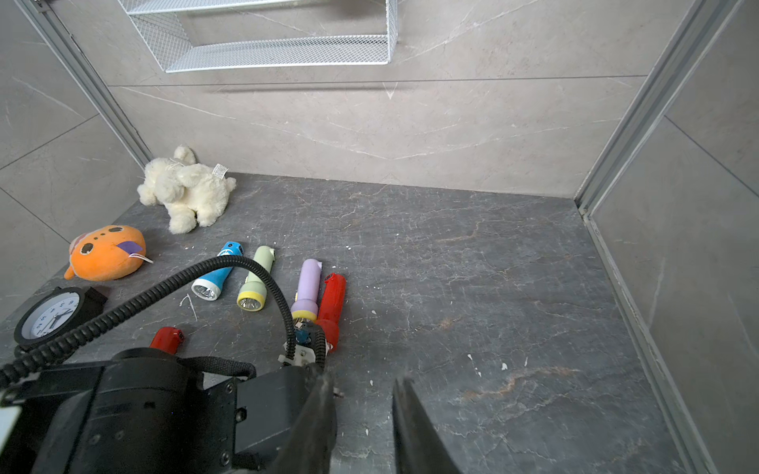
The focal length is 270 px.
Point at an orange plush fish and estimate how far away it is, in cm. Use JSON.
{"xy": [106, 252], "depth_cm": 49.4}
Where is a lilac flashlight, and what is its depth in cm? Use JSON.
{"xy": [304, 308], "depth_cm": 42.7}
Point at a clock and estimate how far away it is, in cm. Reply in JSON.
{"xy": [69, 307], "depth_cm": 47.4}
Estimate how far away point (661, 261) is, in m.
0.435
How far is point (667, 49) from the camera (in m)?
0.409
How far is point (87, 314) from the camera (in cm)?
48.3
